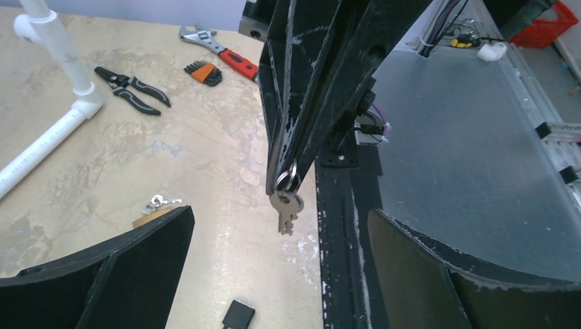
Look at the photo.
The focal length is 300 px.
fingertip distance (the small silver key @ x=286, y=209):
10 mm
